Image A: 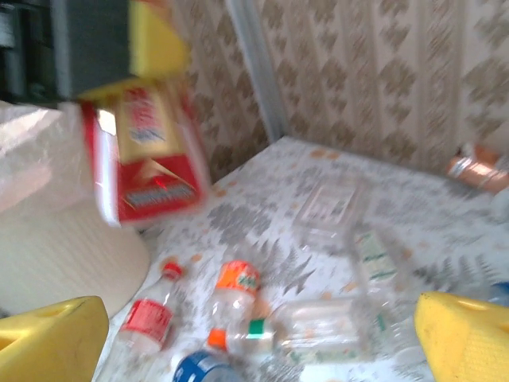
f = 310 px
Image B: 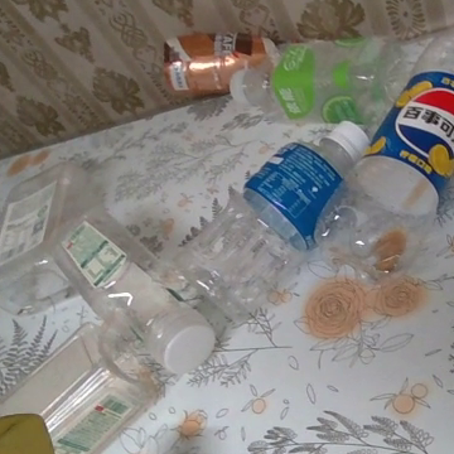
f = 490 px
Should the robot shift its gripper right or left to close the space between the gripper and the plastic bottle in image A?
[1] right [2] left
[2] left
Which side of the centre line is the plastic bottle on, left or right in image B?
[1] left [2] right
[2] right
